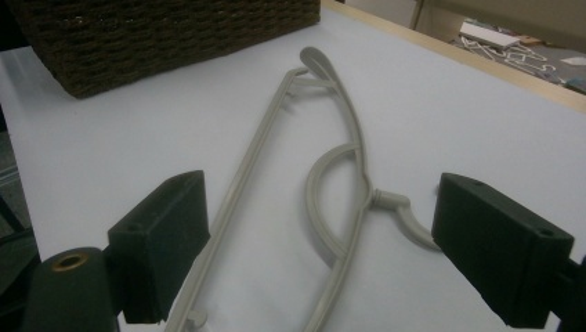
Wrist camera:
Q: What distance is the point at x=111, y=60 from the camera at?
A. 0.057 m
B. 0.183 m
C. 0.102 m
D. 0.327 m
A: D
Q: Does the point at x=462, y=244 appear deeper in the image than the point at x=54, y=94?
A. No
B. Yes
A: A
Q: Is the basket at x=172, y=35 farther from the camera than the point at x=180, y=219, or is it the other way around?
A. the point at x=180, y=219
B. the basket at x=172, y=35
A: B
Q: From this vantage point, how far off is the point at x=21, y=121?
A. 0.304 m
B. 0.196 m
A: A
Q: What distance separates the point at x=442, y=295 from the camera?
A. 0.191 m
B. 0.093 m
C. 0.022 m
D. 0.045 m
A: A
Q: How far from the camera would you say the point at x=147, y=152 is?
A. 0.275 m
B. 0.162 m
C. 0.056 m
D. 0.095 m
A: A
